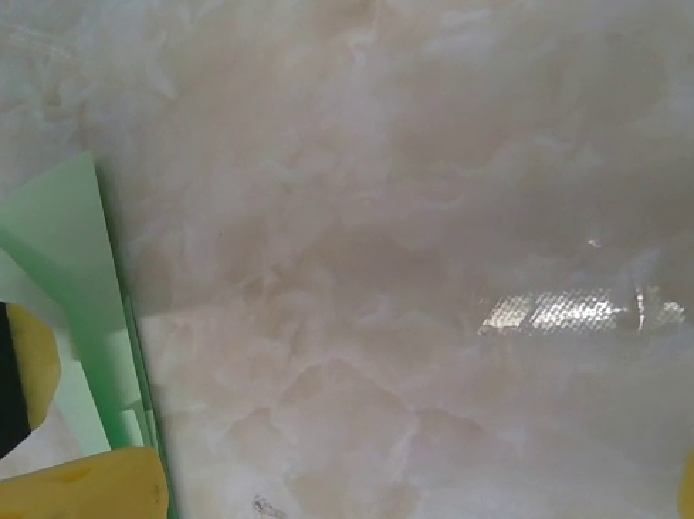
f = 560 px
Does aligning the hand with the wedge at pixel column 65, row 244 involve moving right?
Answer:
no
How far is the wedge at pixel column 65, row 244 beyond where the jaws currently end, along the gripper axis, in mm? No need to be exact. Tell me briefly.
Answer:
132mm ahead.
